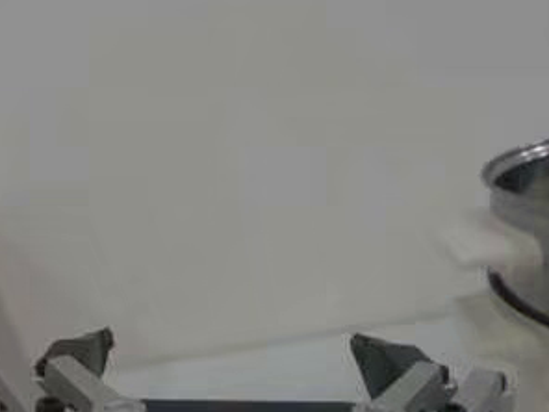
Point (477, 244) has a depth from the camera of 0.383m.
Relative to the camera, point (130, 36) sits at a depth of 0.640m.
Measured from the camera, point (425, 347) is 0.676m away.
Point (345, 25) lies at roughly 0.659m from the camera.
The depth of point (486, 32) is 0.674m.
